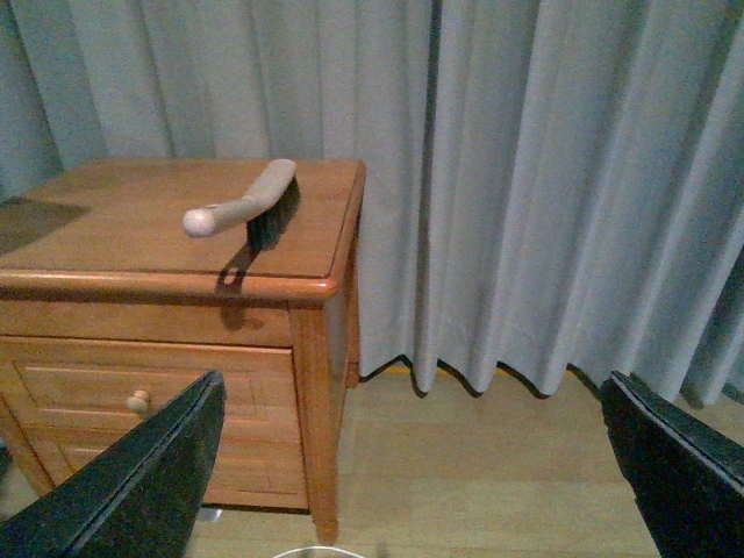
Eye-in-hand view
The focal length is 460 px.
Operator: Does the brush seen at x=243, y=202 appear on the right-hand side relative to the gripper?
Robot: No.
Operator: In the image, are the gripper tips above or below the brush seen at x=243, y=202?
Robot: Below.
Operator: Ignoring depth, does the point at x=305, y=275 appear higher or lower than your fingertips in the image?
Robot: Higher.
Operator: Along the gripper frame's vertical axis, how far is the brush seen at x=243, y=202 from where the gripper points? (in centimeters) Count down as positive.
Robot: 8.0
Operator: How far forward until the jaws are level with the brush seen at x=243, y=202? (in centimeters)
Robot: 33.3
